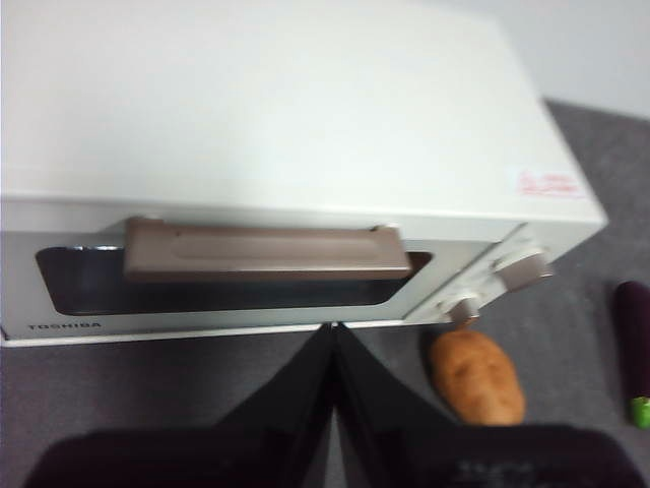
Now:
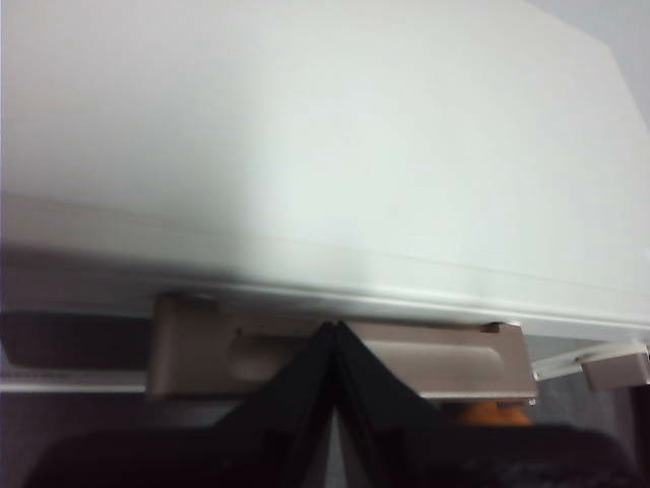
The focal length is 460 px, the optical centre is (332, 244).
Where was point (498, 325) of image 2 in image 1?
[379, 227]
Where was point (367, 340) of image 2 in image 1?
[271, 238]
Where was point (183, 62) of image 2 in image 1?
[132, 80]
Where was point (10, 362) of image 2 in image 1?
[55, 308]
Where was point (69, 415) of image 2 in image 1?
[108, 367]
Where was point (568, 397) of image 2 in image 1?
[544, 328]
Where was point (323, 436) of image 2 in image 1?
on the gripper
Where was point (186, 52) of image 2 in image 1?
[134, 73]
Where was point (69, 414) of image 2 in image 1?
[108, 366]
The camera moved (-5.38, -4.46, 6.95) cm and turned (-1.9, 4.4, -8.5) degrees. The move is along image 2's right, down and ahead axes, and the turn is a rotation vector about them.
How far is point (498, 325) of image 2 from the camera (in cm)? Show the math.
In image 1: (379, 227)
Lens distortion: small
With the camera's turn undone = (379, 227) rotated by (1.9, -4.4, 8.5) degrees = (347, 216)
Disparity in x = 347 − 498 = -151 px
Pixels from centre = 347 − 332 = 15 px
Depth = (focal length × move right − pixels from centre × move ahead) ÷ disparity = (460 × (-5.38) − 15 × 6.95) ÷ (-151) = (-2474.8 − 104.25) ÷ (-151) = -2579.05 ÷ (-151) = 17.1 cm
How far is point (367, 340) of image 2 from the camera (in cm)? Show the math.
In image 1: (271, 238)
Lens distortion: small
With the camera's turn undone = (271, 238) rotated by (1.9, -4.4, 8.5) degrees = (237, 211)
Disparity in x = 237 − 367 = -130 px
Pixels from centre = 237 − 332 = -95 px
Depth = (focal length × move right − pixels from centre × move ahead) ÷ disparity = (460 × (-5.38) − (-95) × 6.95) ÷ (-130) = (-2474.8 − (-660.25)) ÷ (-130) = -1814.55 ÷ (-130) = 14.0 cm
